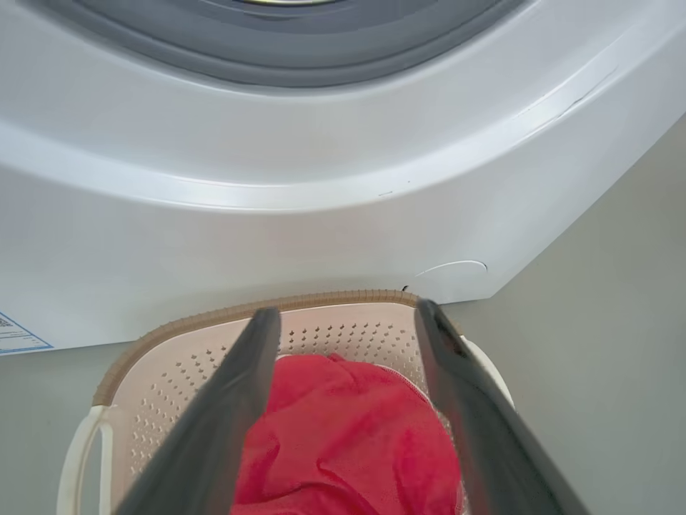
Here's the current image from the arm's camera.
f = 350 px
I need to know: is the spot at pixel (604,215) nearer the camera than the spot at pixel (142,327) is? Reply YES or NO.
Answer:
NO
Check whether the distance from the camera to the spot at pixel (148,71) exceeds 8 cm. Reply YES or NO.
Answer:
YES
What is the depth value of the spot at pixel (490,217)? A rough figure will do.
Answer:
~30 cm
What distance is the spot at pixel (222,43) from the camera at? A rough figure will do.
Answer:
~16 cm
